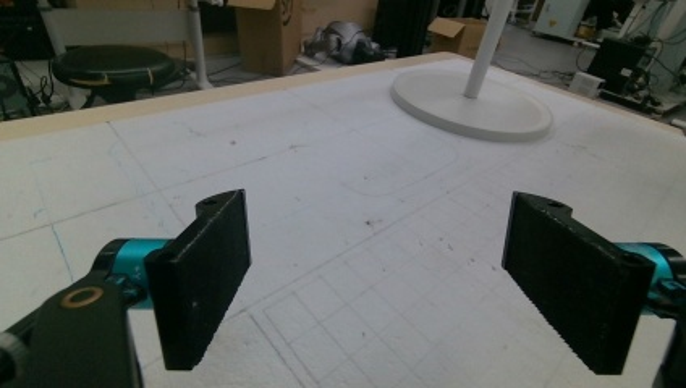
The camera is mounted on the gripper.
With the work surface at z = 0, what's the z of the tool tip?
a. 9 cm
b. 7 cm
a. 9 cm
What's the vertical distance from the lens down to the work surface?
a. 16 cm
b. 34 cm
a. 16 cm
